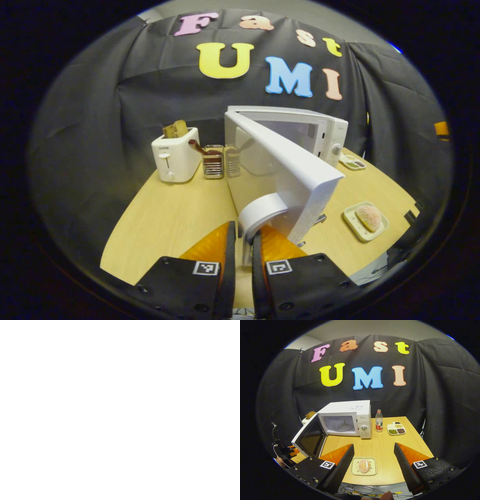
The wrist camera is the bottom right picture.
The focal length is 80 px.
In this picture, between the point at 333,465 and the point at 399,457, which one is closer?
the point at 333,465

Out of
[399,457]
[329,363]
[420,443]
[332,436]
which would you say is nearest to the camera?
[399,457]

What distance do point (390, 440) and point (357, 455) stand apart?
263 mm

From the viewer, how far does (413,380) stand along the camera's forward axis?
2.367ft

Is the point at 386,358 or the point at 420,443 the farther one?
the point at 386,358

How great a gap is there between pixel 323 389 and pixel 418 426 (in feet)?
4.472

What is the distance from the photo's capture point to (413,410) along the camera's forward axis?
81.7 cm

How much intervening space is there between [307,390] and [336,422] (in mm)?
641

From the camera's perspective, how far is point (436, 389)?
20.05 inches

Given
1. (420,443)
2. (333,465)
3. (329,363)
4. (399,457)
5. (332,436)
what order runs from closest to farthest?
1. (333,465)
2. (399,457)
3. (420,443)
4. (332,436)
5. (329,363)

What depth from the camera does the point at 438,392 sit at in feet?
1.625

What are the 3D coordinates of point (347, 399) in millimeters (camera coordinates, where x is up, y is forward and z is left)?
(140, 904, 141)

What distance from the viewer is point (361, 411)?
51.5 cm

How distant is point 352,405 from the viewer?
0.663 metres

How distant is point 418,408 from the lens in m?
0.778

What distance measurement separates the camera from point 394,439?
1.721 feet

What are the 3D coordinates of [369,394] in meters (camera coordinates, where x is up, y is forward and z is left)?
(0.189, 0.862, -0.097)

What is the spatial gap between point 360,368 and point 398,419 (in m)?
0.749

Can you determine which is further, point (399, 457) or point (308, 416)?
point (308, 416)

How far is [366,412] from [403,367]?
0.741 meters

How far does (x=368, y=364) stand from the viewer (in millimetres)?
739

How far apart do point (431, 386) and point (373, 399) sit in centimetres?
67.3

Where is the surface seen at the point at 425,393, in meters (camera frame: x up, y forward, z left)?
(0.224, 0.646, -0.715)
